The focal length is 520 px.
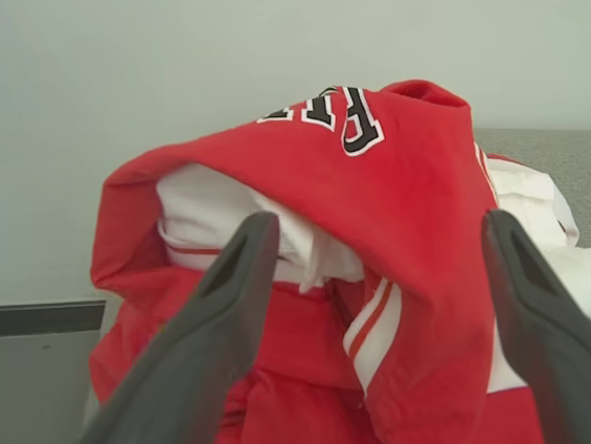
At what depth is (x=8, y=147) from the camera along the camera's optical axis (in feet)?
1.69

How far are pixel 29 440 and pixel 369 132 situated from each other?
568 mm

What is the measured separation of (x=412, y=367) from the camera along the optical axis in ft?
0.47

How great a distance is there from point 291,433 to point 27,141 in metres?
0.43

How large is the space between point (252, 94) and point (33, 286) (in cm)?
36.6

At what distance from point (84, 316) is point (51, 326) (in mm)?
38

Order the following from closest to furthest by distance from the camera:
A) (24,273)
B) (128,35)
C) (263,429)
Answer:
(263,429) → (128,35) → (24,273)

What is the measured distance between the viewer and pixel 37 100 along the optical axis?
1.576ft

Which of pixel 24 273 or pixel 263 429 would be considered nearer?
pixel 263 429

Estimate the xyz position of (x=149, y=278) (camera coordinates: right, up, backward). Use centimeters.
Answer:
(-4.8, -1.8, -18.6)

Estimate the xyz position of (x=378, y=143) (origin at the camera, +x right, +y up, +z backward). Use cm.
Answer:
(2.7, 2.6, -16.7)

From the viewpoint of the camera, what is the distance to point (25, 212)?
0.57m

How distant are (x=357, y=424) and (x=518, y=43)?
38.5 centimetres

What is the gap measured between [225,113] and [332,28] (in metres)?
0.13

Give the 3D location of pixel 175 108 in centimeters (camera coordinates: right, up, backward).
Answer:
(-10.5, 10.2, -48.7)

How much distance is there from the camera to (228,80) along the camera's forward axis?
18.34 inches

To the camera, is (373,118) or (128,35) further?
(128,35)

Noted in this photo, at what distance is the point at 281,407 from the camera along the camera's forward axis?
0.580 feet

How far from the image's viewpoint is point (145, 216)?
0.592ft

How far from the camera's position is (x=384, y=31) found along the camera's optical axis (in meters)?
0.43

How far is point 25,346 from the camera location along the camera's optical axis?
2.174 ft

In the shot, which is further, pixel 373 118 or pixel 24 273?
pixel 24 273

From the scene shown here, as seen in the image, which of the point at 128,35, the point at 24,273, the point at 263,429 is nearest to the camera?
the point at 263,429
